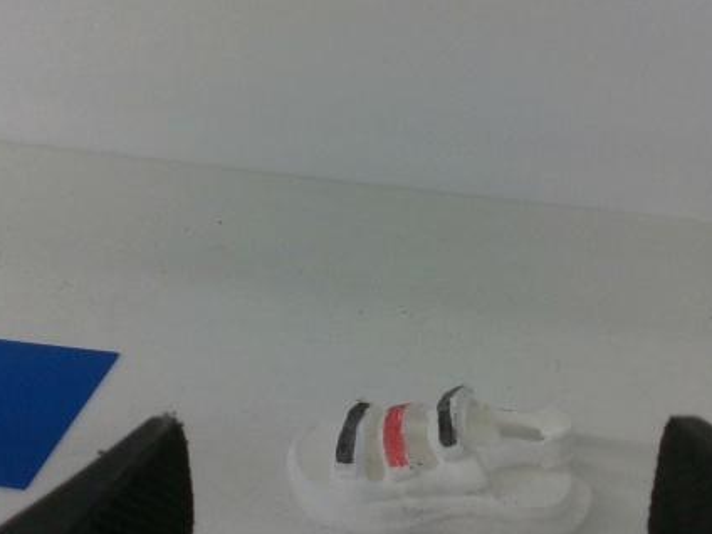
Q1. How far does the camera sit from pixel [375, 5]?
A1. Somewhere near 587 millimeters.

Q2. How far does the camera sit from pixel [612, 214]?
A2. Somewhere near 626 millimeters.

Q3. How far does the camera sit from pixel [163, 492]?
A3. Somewhere near 104 millimeters.

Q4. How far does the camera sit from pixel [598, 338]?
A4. Somewhere near 457 millimeters.

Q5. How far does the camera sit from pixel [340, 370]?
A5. Somewhere near 411 millimeters.

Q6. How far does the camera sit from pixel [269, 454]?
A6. Somewhere near 349 millimeters.

